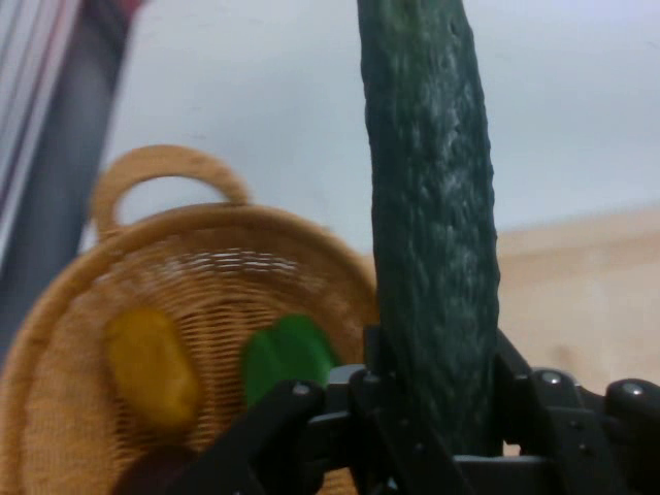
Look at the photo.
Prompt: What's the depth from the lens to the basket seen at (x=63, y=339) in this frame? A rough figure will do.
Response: 43cm

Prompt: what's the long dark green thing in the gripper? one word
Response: Cucumber

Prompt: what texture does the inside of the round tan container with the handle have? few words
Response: Woven wicker strands

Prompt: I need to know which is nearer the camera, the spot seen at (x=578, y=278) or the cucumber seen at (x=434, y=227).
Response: the cucumber

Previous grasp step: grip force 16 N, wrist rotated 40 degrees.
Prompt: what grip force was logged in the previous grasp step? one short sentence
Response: The grip force was 16 N.

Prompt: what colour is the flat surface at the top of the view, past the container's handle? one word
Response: White

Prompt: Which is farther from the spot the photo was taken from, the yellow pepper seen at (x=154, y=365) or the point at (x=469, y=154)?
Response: the yellow pepper seen at (x=154, y=365)

